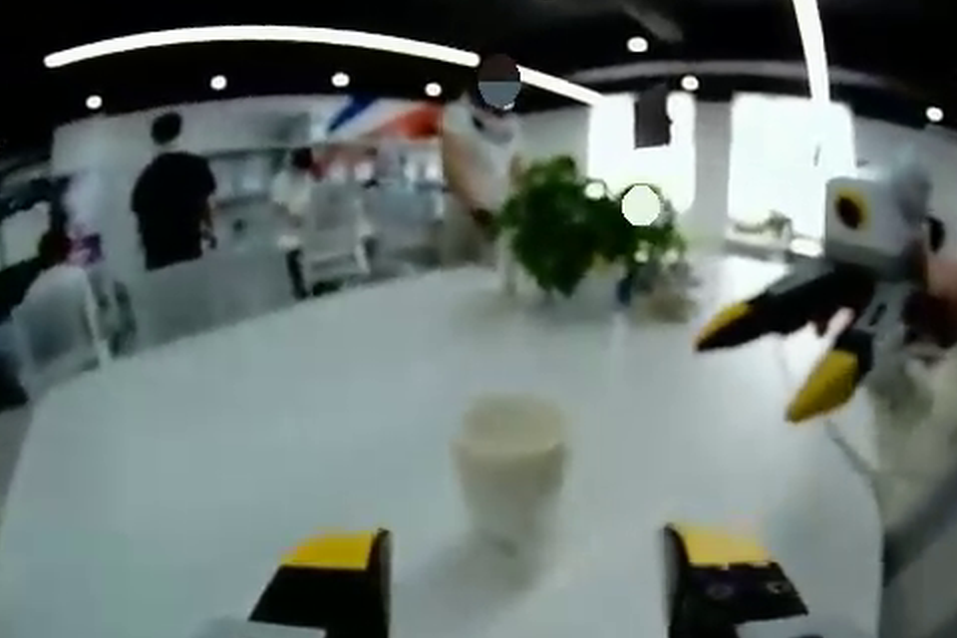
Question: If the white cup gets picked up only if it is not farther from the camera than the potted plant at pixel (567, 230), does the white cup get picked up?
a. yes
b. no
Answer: a

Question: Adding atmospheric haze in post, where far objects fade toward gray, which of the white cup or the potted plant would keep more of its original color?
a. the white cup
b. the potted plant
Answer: a

